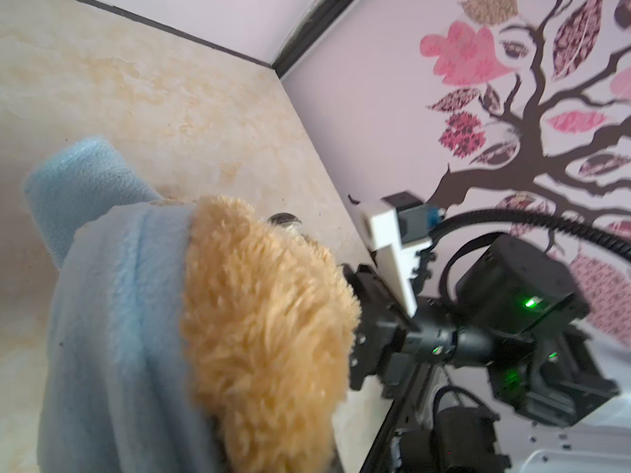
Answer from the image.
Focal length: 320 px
- How far from the camera would you say the hood near 113,335 is?
- 7.0 cm
- depth from camera for point 440,318
- 29.5 cm
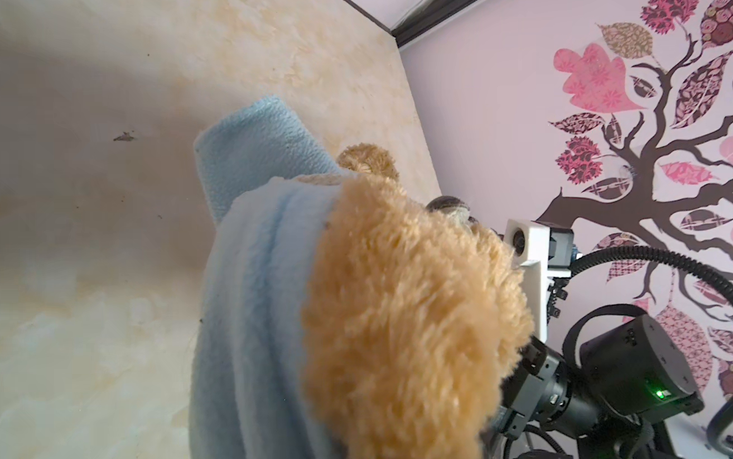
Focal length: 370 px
- How far from the camera would you say point 580,406 is?
- 30.3 cm
- depth from camera for point 617,183
- 63.8 cm
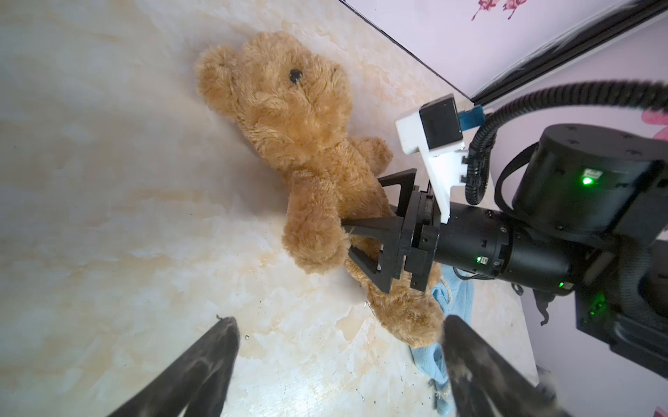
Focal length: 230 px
- How far from the camera would you say point 224,352 is?
- 8.4 cm
- depth from camera for point 340,319
- 26.6 cm
